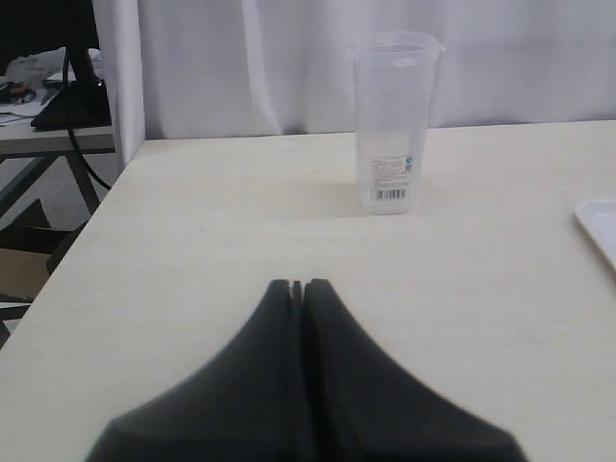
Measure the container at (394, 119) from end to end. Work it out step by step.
Physical size ≈ 18.5 cm
Opposite edges: (371, 212), (401, 31)
Size in pixels = √((401 − 371)² + (212 − 31)²) = 183 px
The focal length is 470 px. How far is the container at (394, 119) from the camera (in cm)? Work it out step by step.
Depth = focal length × physical size ÷ size in pixels = 470 × 18.5 ÷ 183 = 47.5 cm
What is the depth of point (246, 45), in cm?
60.9
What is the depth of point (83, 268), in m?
0.448
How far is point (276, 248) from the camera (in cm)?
45.8
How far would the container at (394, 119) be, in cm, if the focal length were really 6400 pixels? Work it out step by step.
Depth = focal length × physical size ÷ size in pixels = 6400 × 18.5 ÷ 183 = 647.0 cm
